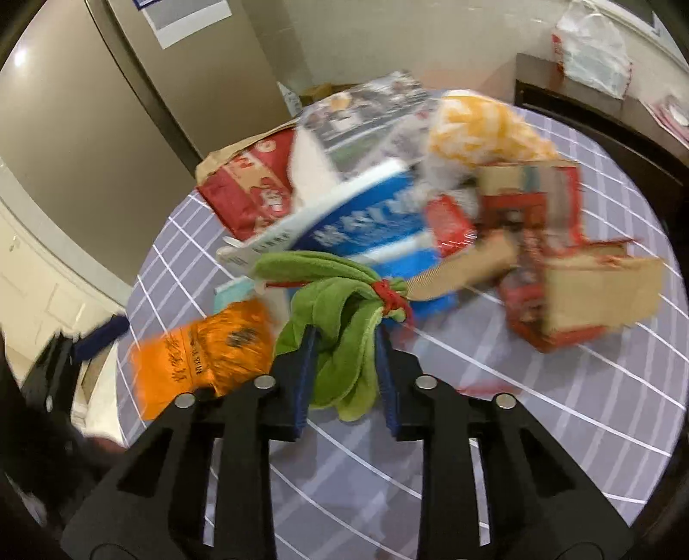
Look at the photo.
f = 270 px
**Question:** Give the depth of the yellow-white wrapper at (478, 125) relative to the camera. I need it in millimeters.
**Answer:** 115

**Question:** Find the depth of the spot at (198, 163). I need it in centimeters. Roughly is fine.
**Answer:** 72

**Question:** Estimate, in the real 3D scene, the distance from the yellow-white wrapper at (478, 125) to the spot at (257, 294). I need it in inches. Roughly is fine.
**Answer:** 7

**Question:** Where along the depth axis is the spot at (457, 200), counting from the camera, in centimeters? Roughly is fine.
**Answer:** 16

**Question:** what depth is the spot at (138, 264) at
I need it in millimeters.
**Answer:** 628

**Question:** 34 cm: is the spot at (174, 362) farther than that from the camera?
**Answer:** no

